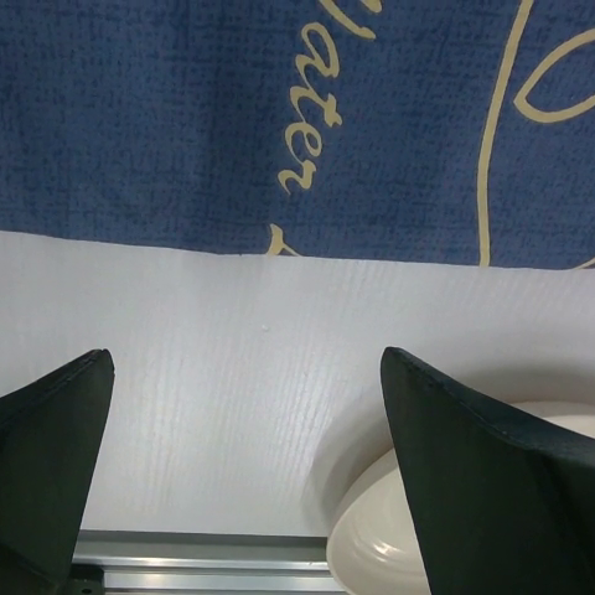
Would the gripper still be short of the blue cloth at (347, 129) after advancing 4 inches in the direction it points?

No.

I need to center on the round cream ceramic plate at (374, 558). Shift left or right?

Right.

Which way is the blue cloth at (347, 129) from the gripper, left or right?

Right.

